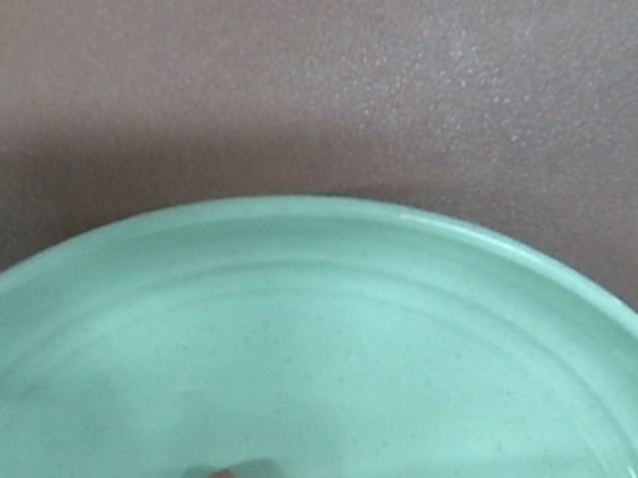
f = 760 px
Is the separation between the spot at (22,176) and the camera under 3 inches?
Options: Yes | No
No
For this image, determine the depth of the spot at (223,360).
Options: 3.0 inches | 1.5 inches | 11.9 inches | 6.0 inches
6.0 inches
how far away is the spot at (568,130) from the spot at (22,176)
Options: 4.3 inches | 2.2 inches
4.3 inches
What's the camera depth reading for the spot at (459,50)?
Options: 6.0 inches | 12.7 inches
6.0 inches
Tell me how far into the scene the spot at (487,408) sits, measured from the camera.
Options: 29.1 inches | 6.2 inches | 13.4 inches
6.2 inches
